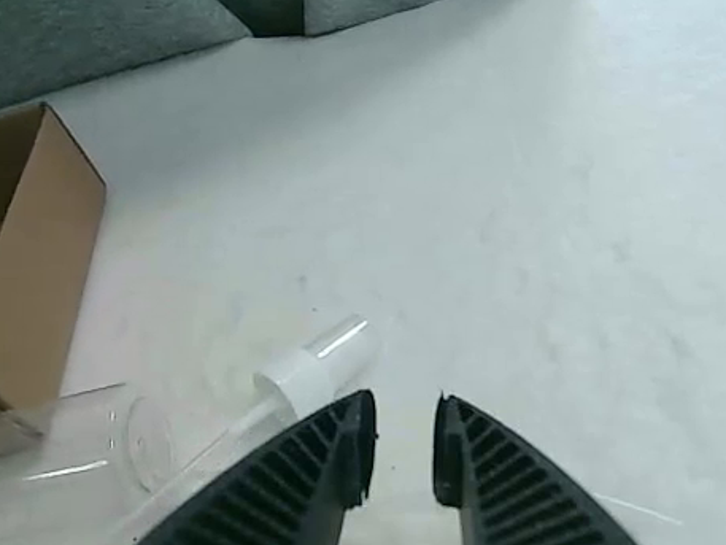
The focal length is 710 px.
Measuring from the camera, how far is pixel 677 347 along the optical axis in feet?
0.740

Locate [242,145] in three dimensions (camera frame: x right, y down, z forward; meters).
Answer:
(-0.062, -0.066, 0.383)

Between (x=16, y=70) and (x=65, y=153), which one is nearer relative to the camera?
(x=65, y=153)

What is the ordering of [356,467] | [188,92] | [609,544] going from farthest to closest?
[188,92], [356,467], [609,544]

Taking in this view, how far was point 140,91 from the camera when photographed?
0.451 meters

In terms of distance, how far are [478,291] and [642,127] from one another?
0.114 metres

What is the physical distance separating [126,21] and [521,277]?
287 millimetres

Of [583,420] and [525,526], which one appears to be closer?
[525,526]

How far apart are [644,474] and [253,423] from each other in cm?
12.8

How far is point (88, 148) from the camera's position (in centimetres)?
42.0

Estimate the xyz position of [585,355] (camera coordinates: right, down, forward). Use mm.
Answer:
(74, 28, 233)

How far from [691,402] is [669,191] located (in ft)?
0.328

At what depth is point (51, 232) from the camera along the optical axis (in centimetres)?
30.9

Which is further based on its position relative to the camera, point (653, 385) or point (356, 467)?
point (653, 385)

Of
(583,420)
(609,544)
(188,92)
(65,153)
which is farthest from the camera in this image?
(188,92)

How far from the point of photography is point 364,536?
21.0 cm

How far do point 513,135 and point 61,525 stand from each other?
0.239 meters

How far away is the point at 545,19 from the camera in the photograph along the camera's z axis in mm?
395

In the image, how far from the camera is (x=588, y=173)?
11.69 inches

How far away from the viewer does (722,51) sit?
0.334 m

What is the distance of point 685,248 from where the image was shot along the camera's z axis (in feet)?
0.833

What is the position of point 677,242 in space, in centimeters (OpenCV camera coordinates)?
(11.6, -1.1, 25.7)

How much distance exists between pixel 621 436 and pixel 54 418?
201 millimetres
